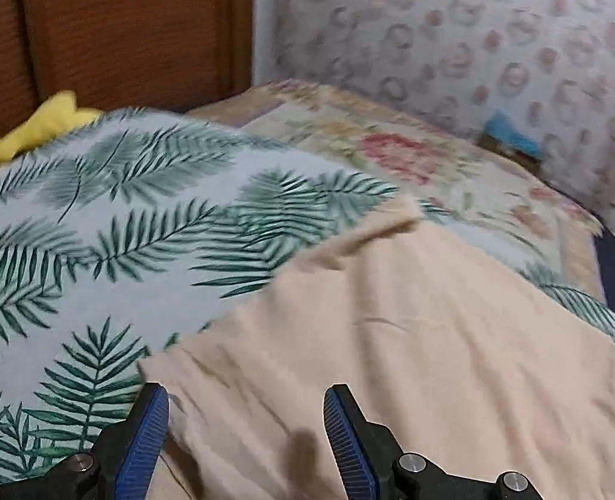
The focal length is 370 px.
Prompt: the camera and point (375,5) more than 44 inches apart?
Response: Yep

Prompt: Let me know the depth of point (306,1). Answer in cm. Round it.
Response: Approximately 187 centimeters

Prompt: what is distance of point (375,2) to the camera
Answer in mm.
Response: Approximately 1716 millimeters

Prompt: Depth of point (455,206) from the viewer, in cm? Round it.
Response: Approximately 107 centimeters

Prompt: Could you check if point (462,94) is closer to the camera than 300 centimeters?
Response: Yep

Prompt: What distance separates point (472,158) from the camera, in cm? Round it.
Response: Approximately 139 centimeters

